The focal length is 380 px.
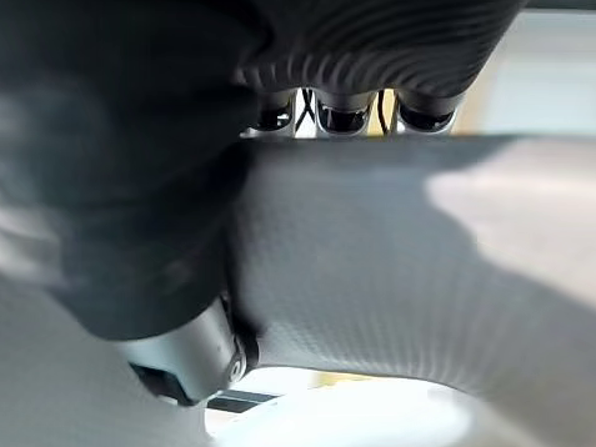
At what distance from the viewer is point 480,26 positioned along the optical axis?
0.063m

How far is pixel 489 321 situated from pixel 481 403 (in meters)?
0.032

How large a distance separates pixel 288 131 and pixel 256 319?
0.056 meters

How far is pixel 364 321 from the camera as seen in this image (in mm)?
89

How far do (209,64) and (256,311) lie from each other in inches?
2.38

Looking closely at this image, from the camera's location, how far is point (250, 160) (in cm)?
7.6

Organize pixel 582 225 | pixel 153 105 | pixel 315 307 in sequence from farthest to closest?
pixel 315 307 → pixel 582 225 → pixel 153 105

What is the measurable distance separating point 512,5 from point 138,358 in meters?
0.089

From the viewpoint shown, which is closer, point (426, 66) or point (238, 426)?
point (426, 66)

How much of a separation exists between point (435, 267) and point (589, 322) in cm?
3.1

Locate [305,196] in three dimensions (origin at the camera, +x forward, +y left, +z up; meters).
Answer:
(0.078, -0.002, 0.005)

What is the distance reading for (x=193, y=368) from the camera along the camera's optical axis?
0.077 meters

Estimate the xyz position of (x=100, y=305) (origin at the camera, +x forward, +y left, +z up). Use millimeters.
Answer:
(62, 32, -13)

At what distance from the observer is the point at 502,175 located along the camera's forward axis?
0.069 meters

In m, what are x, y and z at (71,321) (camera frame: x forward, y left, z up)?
(0.069, 0.041, -0.018)

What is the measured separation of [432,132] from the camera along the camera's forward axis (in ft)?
0.359

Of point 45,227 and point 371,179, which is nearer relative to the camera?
point 45,227

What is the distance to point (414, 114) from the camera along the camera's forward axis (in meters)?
0.107

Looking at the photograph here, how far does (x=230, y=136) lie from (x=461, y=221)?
47 mm

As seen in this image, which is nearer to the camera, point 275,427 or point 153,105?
point 153,105

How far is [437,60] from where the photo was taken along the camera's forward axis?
0.070 metres

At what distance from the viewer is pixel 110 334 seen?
6.7cm

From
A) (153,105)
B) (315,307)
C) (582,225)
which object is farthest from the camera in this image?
(315,307)
